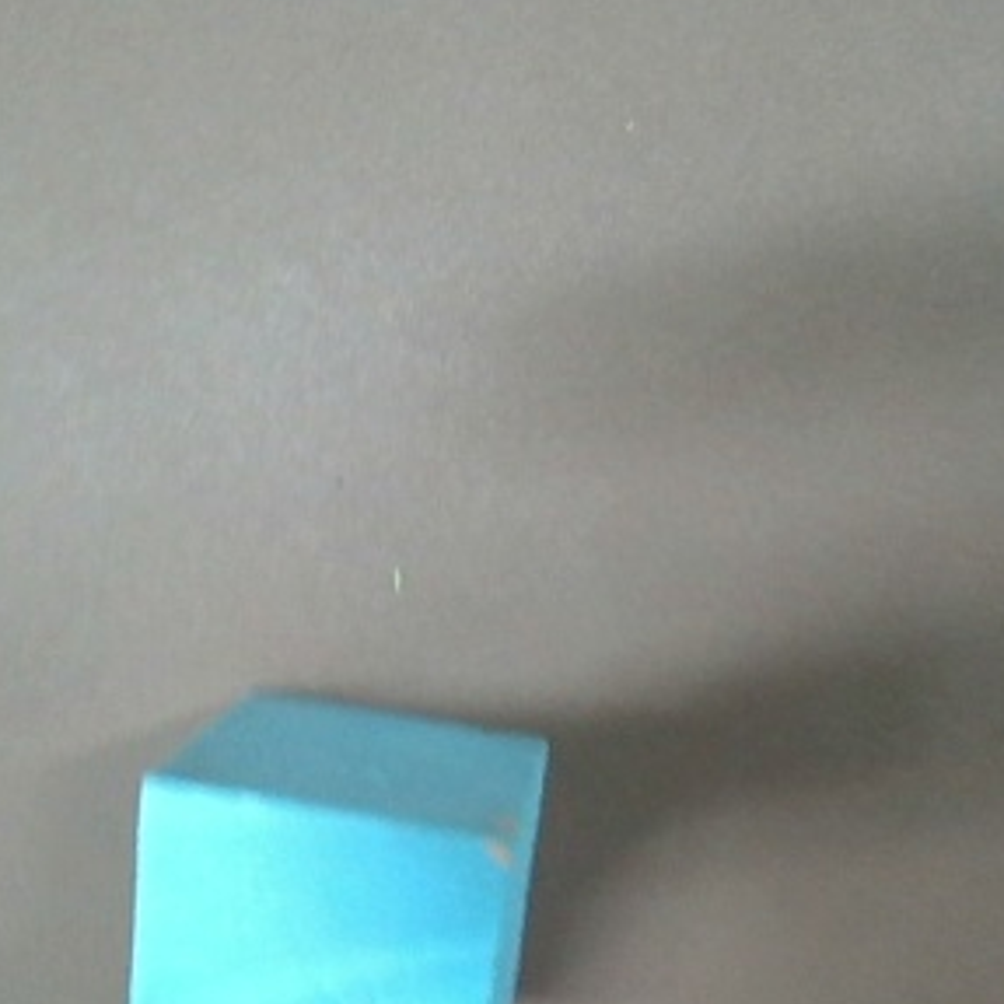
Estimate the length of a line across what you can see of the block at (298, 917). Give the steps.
Real size ≈ 6.3 cm
Opposite edges: (138, 889), (514, 955)
Size in pixels = sqrt((514 - 138)^2 + (955 - 889)^2) = 382 px
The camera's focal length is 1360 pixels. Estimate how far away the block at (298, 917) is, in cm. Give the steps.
Distance from the camera = focal length * real size / size in pixels = 1360 * 6.3 / 382 = 22.4 cm
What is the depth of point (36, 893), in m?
0.291
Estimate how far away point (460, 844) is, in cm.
21.5
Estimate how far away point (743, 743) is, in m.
0.265
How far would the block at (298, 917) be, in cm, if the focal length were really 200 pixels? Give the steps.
Distance from the camera = focal length * real size / size in pixels = 200 * 6.3 / 382 = 3.3 cm
